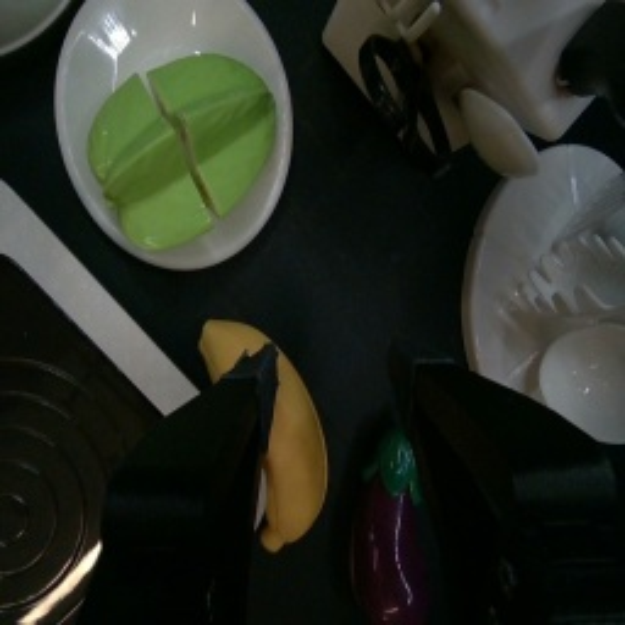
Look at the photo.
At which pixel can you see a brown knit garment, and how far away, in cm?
I can't see the brown knit garment here.
